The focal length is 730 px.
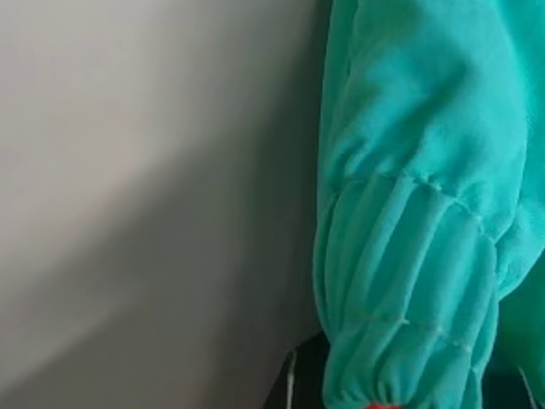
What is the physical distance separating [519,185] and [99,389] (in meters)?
0.052

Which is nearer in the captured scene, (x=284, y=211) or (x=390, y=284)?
(x=390, y=284)

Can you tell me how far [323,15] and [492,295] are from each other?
0.045m

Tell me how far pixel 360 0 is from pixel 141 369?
48 millimetres

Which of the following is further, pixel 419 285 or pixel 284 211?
pixel 284 211

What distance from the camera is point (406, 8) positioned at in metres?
0.077

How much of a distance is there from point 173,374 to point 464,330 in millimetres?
36

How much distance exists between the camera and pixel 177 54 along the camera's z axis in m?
0.085

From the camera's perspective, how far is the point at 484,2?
80mm

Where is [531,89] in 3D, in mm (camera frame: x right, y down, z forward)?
(31, -14, 85)

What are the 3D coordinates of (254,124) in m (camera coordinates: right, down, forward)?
(-0.002, -0.010, 0.090)

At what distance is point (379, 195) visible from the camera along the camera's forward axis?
0.070 metres

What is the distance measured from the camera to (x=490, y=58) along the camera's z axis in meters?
0.077

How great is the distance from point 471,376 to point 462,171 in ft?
0.067

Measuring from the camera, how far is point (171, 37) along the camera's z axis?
8.5 cm

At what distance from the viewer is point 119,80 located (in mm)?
82

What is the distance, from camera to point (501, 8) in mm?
83

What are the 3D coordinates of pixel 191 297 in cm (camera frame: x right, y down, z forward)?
(-0.9, 1.1, 8.6)

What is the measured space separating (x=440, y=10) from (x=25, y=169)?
4.6 cm

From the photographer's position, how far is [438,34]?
76mm
